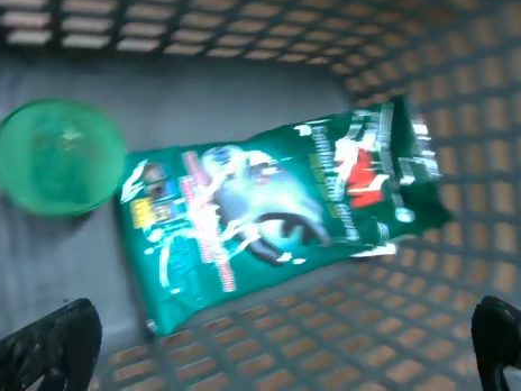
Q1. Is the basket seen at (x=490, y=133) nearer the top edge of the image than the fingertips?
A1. yes

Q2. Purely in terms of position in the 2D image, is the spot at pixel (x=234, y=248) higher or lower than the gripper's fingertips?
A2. higher

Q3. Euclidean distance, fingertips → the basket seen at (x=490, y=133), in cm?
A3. approximately 27.8 centimetres

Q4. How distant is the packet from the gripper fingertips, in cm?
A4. approximately 22.0 centimetres

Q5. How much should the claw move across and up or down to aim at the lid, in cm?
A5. left by 12.6 centimetres, then up by 0.1 centimetres

